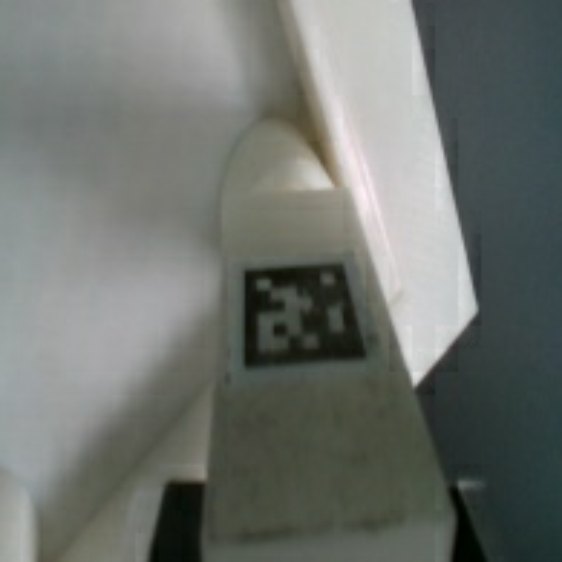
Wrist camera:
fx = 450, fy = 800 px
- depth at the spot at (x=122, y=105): 0.14 m.
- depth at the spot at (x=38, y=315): 0.14 m.
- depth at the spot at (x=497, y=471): 0.21 m.
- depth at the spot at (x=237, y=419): 0.07 m.
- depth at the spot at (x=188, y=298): 0.15 m.
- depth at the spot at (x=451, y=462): 0.20 m.
